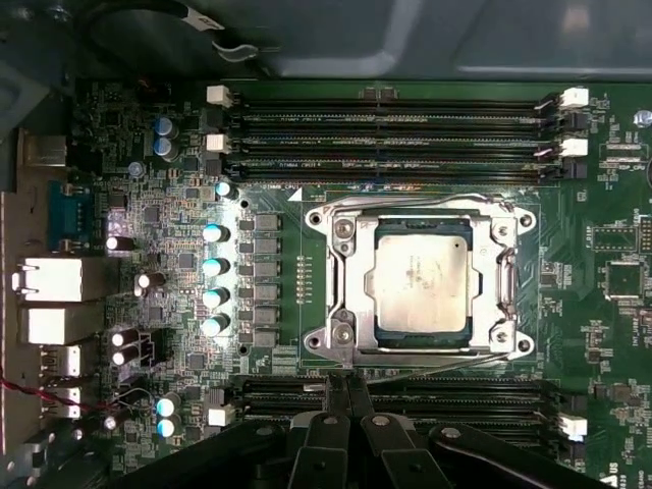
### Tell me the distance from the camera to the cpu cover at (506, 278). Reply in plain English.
The distance between the lens and the cpu cover at (506, 278) is 17.4 cm.

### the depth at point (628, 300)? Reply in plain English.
The depth of point (628, 300) is 17.9 cm.

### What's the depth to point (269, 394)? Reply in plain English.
Point (269, 394) lies at roughly 18.0 cm from the camera.

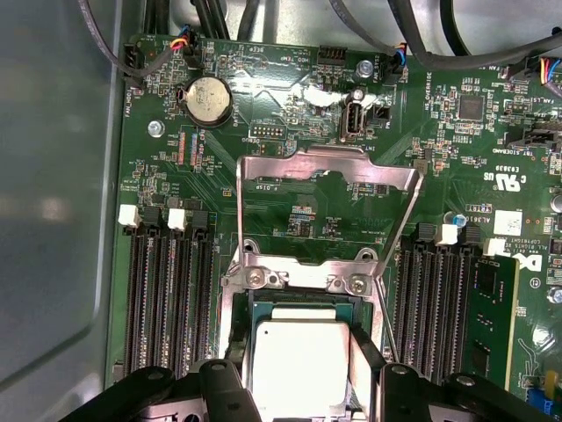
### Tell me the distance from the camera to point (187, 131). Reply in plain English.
The distance between the lens and point (187, 131) is 16.1 cm.

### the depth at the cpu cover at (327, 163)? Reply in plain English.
The depth of the cpu cover at (327, 163) is 11.1 cm.

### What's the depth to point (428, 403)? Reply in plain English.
Point (428, 403) lies at roughly 9.3 cm from the camera.

